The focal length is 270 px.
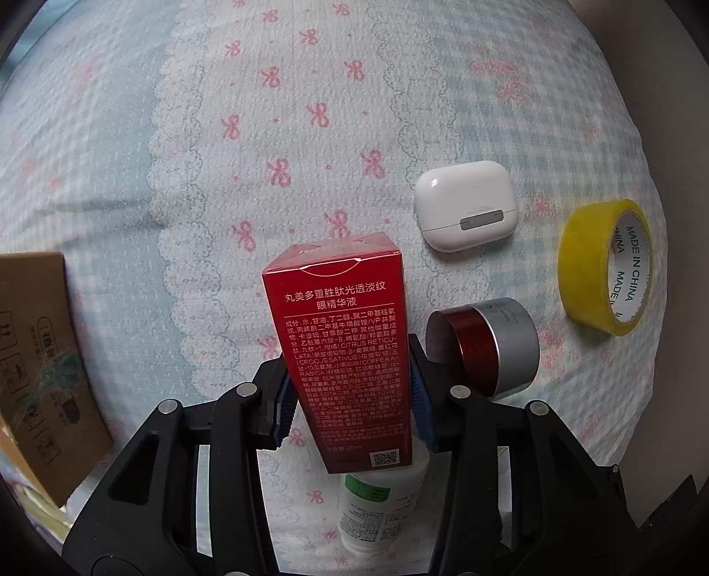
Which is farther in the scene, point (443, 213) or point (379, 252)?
point (443, 213)

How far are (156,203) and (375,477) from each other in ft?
0.563

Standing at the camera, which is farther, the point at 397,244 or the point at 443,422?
the point at 397,244

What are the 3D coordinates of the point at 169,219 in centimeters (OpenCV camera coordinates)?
(-9.4, -2.7, 11.4)

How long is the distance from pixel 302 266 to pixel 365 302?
2.0 centimetres

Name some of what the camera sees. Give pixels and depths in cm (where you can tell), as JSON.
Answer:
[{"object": "yellow tape roll", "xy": [605, 266]}, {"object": "checked bedspread", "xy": [222, 177], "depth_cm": 11.6}, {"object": "white bottle", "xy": [379, 510]}, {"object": "cardboard box", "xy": [40, 363]}]

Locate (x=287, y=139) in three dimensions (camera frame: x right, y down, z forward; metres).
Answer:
(-0.032, -0.063, 0.118)

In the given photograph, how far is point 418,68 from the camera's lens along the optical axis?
4.72 inches

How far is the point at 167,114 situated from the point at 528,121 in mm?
216

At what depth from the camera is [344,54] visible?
0.116 metres

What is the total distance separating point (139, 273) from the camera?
4.52 inches

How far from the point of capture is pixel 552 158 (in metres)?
0.130

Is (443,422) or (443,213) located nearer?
(443,422)

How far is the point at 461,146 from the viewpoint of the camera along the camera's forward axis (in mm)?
125

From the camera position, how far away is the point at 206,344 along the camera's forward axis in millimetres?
121

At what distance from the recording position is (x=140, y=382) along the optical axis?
0.387ft

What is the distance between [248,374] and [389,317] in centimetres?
8.7

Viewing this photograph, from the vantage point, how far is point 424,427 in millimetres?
72
